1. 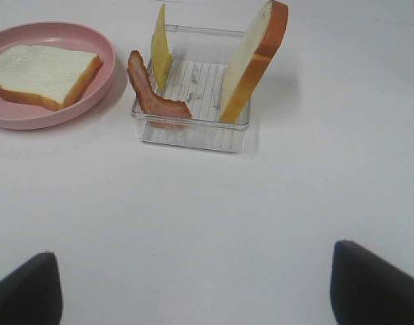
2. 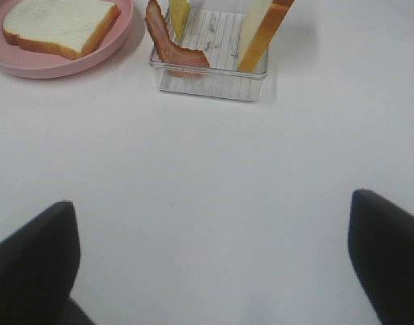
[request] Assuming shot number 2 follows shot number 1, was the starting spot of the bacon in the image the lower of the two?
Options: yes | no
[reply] yes
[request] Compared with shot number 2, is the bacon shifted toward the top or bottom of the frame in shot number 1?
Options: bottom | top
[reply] bottom
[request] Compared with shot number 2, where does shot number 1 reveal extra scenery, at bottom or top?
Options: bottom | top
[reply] top
